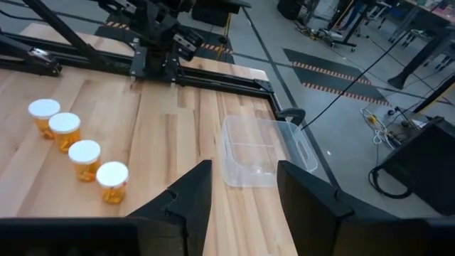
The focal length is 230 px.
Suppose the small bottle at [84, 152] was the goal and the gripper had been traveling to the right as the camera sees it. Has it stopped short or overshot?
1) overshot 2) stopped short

1

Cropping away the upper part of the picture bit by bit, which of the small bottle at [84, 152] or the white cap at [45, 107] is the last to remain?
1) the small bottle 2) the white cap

1

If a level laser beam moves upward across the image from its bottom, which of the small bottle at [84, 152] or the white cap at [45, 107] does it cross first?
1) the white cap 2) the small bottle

2

